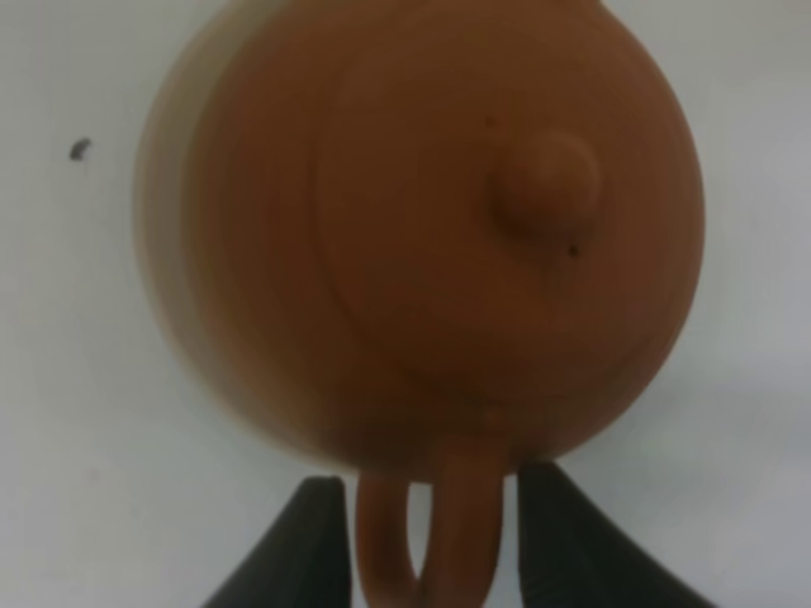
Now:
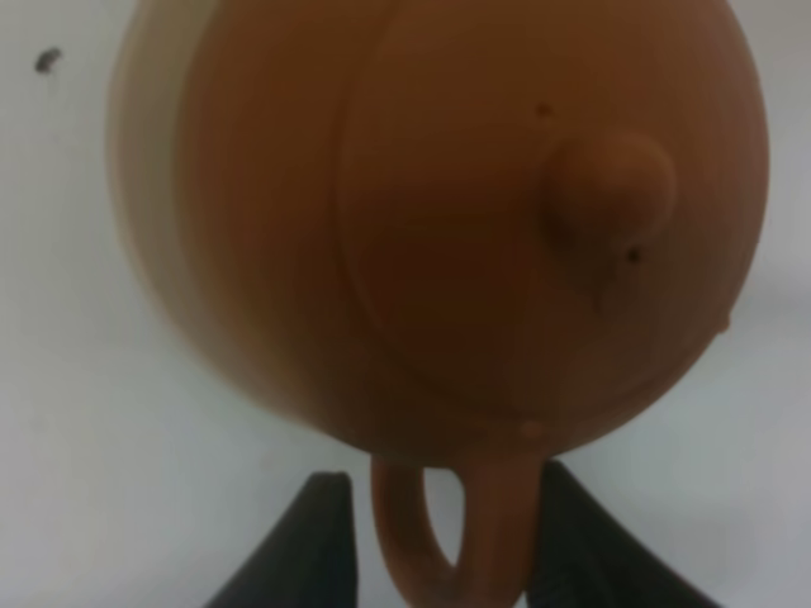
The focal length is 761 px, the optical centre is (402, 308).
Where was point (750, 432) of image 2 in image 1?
[774, 403]
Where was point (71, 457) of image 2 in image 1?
[116, 478]
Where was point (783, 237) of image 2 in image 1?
[766, 209]
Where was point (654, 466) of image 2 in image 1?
[682, 446]
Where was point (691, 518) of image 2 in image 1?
[730, 497]
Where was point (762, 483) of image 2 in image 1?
[797, 454]
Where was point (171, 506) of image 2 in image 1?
[213, 519]
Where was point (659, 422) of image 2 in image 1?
[678, 400]
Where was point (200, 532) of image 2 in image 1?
[243, 544]
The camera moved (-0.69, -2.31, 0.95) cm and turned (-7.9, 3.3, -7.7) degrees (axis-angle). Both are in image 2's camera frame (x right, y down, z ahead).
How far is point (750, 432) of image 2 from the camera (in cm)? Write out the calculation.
Match in image 1: (774, 403)
Lens distortion: small
With the camera's turn undone = (774, 403) rotated by (7.9, -3.3, 7.7) degrees = (709, 341)
Shift in y = 341 - 432 = -91 px
Pixels from centre = 341 - 308 = 33 px
Depth = (focal length * move down - pixels from centre * move ahead) / shift = (761 * (-2.31) - 33 * 0.95) / (-91) = (-1757.91 - 31.35) / (-91) = -1789.26 / (-91) = 19.7 cm
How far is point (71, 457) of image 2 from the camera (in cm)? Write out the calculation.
Match in image 1: (116, 478)
Lens distortion: small
With the camera's turn undone = (116, 478) rotated by (7.9, -3.3, 7.7) degrees = (57, 331)
Shift in y = 331 - 457 = -126 px
Pixels from centre = 331 - 308 = 23 px
Depth = (focal length * move down - pixels from centre * move ahead) / shift = (761 * (-2.31) - 23 * 0.95) / (-126) = (-1757.91 - 21.85) / (-126) = -1779.76 / (-126) = 14.1 cm
